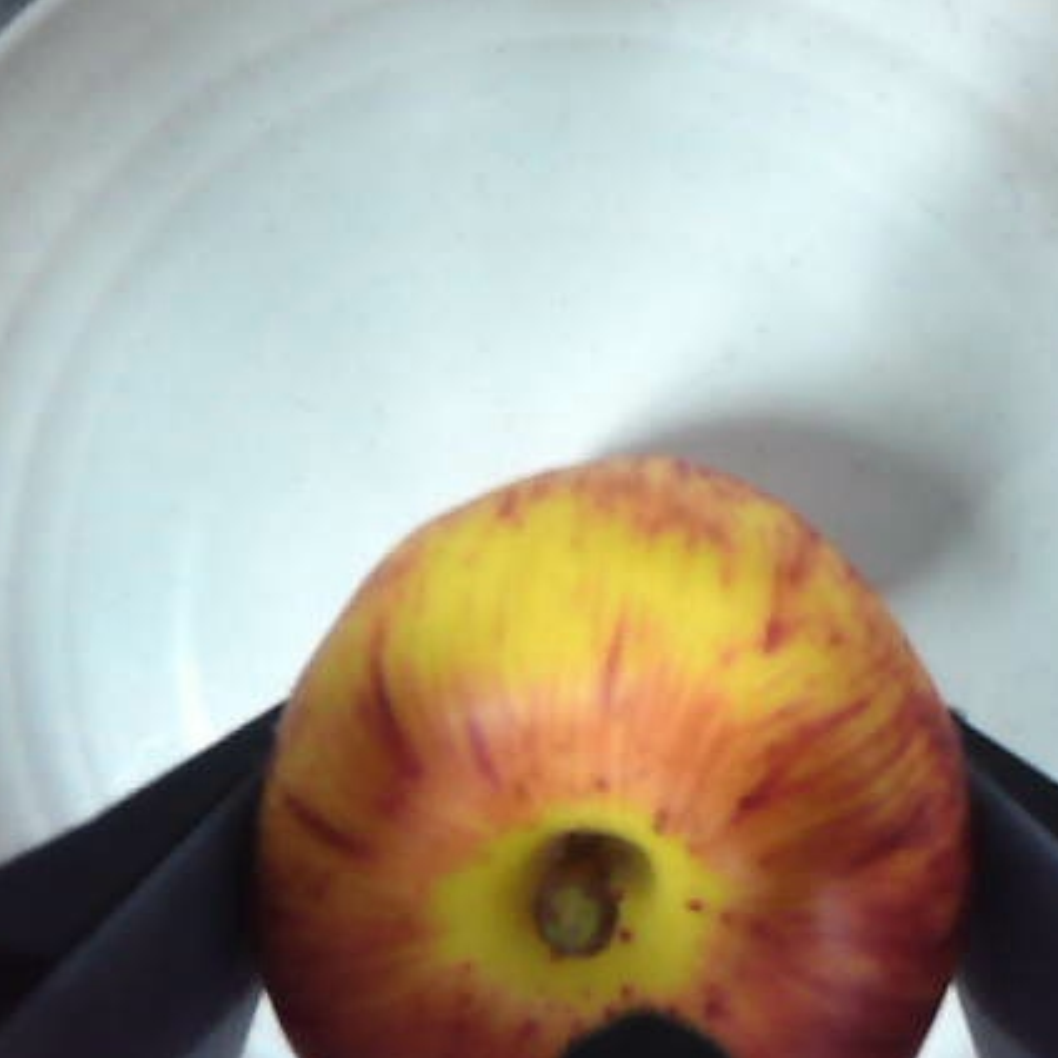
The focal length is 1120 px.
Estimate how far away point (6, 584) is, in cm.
16.1
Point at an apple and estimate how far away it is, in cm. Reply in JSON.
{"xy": [619, 751], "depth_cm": 8.6}
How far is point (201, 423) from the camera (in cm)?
16.2
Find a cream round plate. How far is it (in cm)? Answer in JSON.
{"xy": [328, 223], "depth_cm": 15.8}
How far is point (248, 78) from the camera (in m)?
0.150
